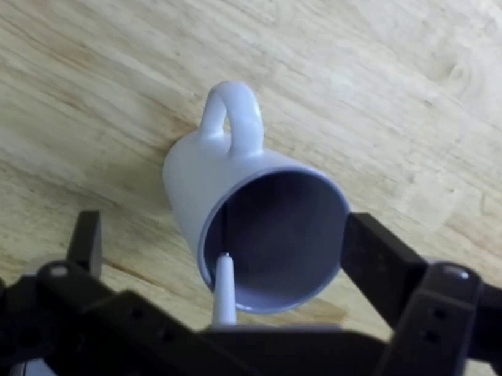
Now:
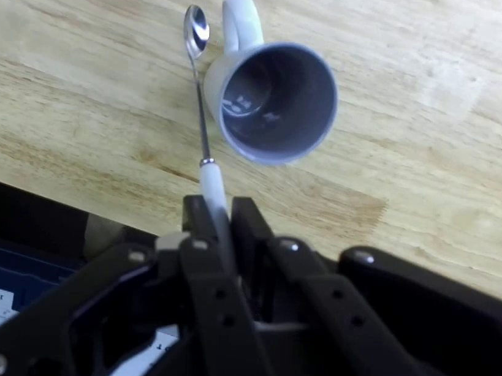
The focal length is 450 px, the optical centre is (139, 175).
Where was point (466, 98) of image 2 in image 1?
[441, 210]
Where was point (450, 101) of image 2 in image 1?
[425, 212]
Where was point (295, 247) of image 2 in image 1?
on the gripper
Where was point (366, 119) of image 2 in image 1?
hidden
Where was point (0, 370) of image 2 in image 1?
on the gripper
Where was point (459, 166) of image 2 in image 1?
hidden
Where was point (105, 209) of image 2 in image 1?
hidden
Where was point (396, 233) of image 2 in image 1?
hidden
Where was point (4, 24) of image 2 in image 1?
out of view
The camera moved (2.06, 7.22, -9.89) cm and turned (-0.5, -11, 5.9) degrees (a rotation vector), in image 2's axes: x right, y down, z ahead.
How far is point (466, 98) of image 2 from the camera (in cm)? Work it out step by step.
In image 1: (441, 210)
Lens distortion: small
Without the rotation = (441, 210) rotated by (0.5, 11, -5.9) degrees = (589, 170)
Disparity in x = 589 - 466 = 123 px
Pixels from centre = 589 - 139 = 450 px
Depth = (focal length * move right - pixels from centre * move ahead) / disparity = (450 * 2.06 - 450 * (-9.89)) / 123 = (927 - (-4450.5)) / 123 = 5377.5 / 123 = 43.7 cm
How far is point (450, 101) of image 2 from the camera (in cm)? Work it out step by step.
In image 1: (425, 212)
Lens distortion: small
Without the rotation = (425, 212) rotated by (0.5, 11, -5.9) degrees = (567, 174)
Disparity in x = 567 - 450 = 117 px
Pixels from centre = 567 - 139 = 428 px
Depth = (focal length * move right - pixels from centre * move ahead) / disparity = (450 * 2.06 - 428 * (-9.89)) / 117 = (927 - (-4232.92)) / 117 = 5159.92 / 117 = 44.1 cm
